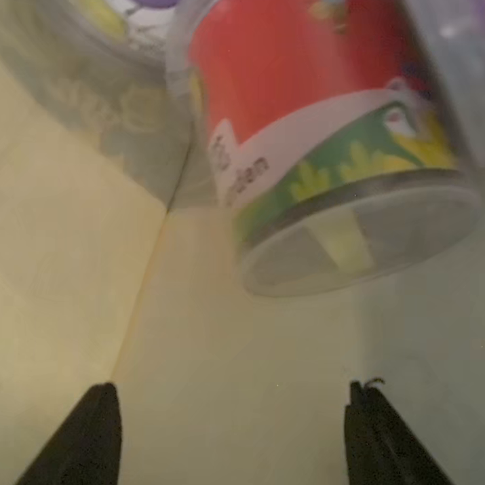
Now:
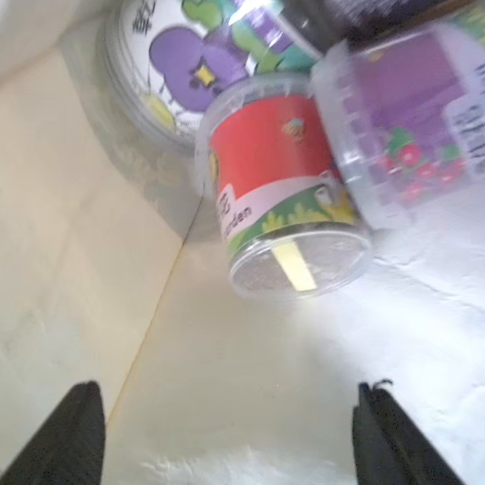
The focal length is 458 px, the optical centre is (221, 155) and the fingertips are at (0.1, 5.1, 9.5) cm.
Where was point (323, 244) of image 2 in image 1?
[401, 211]
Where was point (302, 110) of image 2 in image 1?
out of view
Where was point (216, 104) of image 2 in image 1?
out of view
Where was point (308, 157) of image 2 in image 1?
[360, 58]
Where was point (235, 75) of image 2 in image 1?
out of view
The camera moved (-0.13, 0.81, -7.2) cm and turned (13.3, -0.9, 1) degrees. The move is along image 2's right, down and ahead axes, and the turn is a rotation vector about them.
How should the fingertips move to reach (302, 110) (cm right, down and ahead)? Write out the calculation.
In image 1: out of view, so can't triangulate
Depth by eye ≈ 17.3 cm
Right of the camera = (x − centre x) × depth ÷ focal length = (302 − 221) × 17.3 ÷ 458 = 3.1 cm
Down from the camera = (y − centre y) × depth ÷ focal length = (110 − 155) × 17.3 ÷ 458 = -1.7 cm
From the fingertips = (right, down, depth) − fingertips = (3.1, -1.7, 17.3) − (0.1, 5.1, 9.5) = (3.0, -6.8, 7.8) cm
Is that point where the fingertips would close? no
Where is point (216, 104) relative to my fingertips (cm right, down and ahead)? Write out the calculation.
In image 1: out of view, so can't triangulate
Depth by eye ≈ 18.9 cm
Right of the camera ≈ -0.2 cm
Down from the camera ≈ -1.9 cm
From the fingertips = (right, down, depth) − fingertips = (-0.2, -1.9, 18.9) − (0.1, 5.1, 9.5) = (-0.3, -7.0, 9.4) cm
Is that point where the fingertips would close? no
